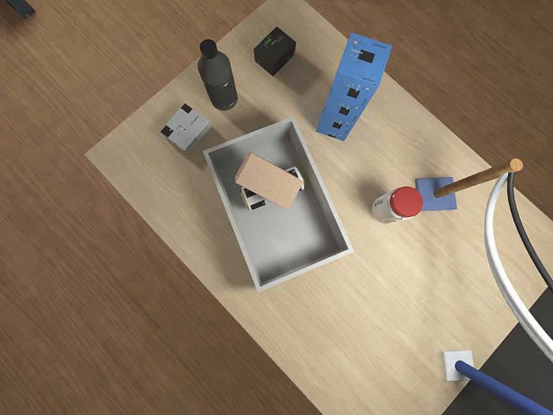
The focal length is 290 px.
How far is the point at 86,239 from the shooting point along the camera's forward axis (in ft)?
4.26

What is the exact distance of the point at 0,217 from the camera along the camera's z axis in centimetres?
131.0

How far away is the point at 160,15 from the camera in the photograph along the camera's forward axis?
4.870 ft

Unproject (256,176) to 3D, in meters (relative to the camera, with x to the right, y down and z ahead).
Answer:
(-0.035, -0.055, 0.512)

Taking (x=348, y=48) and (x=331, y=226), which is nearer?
(x=348, y=48)

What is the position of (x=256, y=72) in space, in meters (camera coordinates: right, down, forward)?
(-0.049, -0.324, 0.694)

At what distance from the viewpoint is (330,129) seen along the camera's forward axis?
2.093 ft

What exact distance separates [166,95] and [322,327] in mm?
634

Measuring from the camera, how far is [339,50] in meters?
0.71

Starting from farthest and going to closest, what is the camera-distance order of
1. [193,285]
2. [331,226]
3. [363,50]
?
[193,285]
[331,226]
[363,50]

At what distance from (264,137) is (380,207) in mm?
284

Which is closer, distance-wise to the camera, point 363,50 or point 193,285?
point 363,50

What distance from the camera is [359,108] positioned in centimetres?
52.4

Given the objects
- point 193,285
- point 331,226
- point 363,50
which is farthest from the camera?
point 193,285

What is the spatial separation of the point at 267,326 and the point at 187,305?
775mm

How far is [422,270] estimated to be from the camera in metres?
0.62

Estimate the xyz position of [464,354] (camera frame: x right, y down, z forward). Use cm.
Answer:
(38.1, 29.8, 58.4)

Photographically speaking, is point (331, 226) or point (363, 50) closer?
point (363, 50)

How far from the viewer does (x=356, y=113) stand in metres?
0.54

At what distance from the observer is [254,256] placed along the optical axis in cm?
62.2

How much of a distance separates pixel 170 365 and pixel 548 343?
1.26 metres

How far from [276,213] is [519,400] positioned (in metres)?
0.50

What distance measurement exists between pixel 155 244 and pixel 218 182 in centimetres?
87.2
